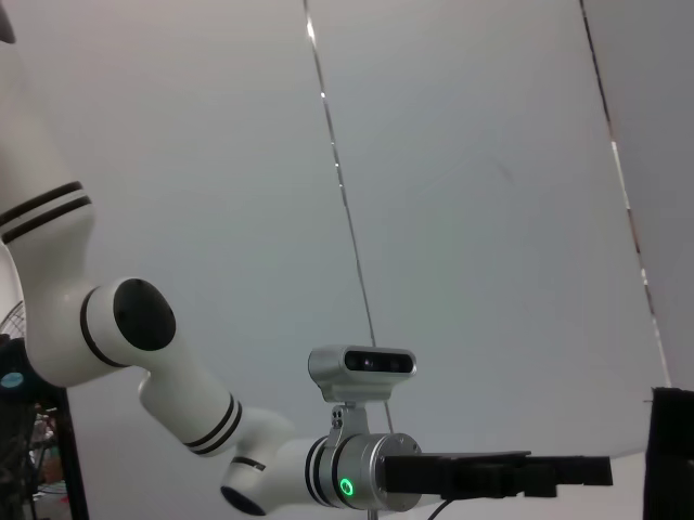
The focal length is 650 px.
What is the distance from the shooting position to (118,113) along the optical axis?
869mm

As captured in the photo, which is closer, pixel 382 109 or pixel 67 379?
pixel 67 379

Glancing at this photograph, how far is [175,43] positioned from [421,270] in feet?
1.49

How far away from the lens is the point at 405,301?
91.9 centimetres

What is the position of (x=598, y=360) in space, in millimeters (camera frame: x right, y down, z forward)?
(352, 143, 955)

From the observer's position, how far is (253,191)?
894mm

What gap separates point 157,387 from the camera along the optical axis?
0.55 m

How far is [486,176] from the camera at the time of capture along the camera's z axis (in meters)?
0.95

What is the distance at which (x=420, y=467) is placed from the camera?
50.5cm

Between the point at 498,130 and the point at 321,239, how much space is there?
0.30 metres

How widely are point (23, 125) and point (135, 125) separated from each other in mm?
395

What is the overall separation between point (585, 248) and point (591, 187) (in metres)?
0.09

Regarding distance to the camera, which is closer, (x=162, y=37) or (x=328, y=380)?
(x=328, y=380)

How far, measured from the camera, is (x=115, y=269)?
2.835 feet

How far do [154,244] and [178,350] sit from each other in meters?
0.36

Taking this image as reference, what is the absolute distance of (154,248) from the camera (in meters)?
0.87

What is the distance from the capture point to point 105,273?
2.829 feet

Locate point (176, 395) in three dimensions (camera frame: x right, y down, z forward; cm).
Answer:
(-14.8, 11.2, 55.0)

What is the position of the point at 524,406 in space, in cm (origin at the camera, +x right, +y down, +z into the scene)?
(24.2, 20.7, 93.7)

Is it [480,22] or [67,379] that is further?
[480,22]

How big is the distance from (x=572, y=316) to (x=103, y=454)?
2.184 ft
